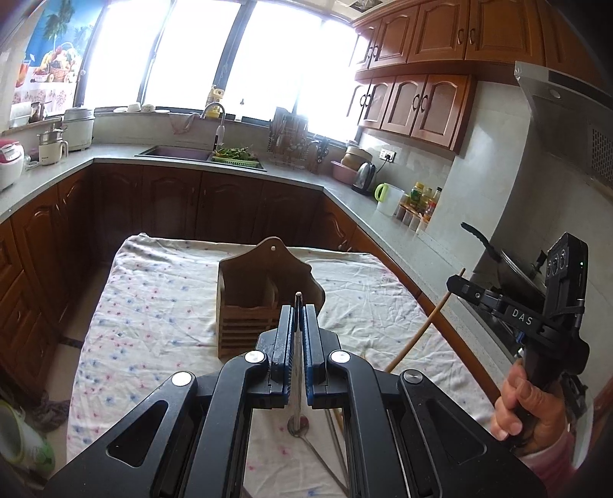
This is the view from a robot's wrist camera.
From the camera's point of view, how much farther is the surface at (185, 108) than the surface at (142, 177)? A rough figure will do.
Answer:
0.4 m
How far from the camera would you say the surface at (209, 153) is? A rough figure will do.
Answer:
1.5 m
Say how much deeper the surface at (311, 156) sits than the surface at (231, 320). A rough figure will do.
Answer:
1.3 m
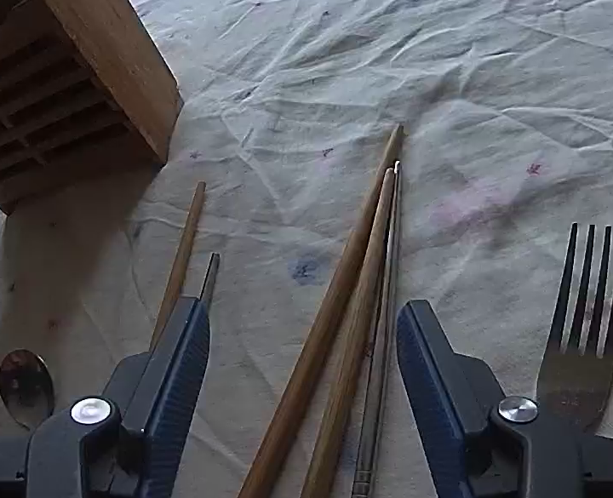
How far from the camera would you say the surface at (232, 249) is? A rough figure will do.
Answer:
0.2 m
